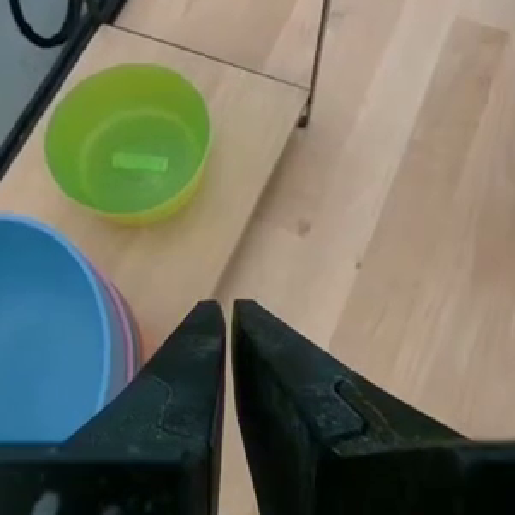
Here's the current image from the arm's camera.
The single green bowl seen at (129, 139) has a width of 12 centimetres.
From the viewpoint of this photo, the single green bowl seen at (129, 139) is 44 centimetres away.
